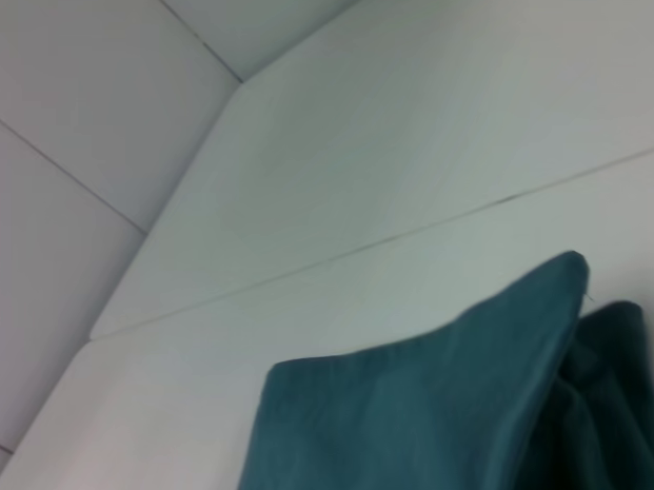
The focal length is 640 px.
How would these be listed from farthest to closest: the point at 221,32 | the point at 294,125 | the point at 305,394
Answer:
1. the point at 221,32
2. the point at 294,125
3. the point at 305,394

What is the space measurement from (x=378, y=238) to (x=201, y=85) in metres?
0.796

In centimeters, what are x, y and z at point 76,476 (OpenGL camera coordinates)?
(-26.0, -24.1, -67.1)

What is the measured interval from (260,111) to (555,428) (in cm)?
83.9

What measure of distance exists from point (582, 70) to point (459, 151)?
0.112 metres

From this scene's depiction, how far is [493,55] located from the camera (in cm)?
61.0

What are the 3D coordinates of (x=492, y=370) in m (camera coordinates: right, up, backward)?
(0.093, -0.070, -0.358)

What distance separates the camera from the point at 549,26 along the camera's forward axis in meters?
0.571

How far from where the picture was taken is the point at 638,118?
41.5 cm

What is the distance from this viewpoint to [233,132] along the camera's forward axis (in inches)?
43.23

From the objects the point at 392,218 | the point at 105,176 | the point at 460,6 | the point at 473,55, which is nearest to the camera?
the point at 392,218

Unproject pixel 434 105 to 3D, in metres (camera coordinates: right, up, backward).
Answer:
(0.106, 0.137, -0.630)

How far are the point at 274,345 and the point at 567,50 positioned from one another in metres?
0.347

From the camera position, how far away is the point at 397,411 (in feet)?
1.299

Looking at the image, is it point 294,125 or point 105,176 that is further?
point 105,176

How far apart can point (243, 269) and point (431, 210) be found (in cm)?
26.2

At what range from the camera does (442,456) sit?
13.61 inches

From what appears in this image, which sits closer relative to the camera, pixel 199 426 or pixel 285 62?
pixel 199 426

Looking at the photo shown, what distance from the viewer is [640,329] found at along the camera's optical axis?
1.025 ft

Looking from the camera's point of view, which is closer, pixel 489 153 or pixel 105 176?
pixel 489 153

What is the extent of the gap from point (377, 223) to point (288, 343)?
130 mm

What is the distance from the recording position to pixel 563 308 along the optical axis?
1.120 ft

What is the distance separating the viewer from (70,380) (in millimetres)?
876
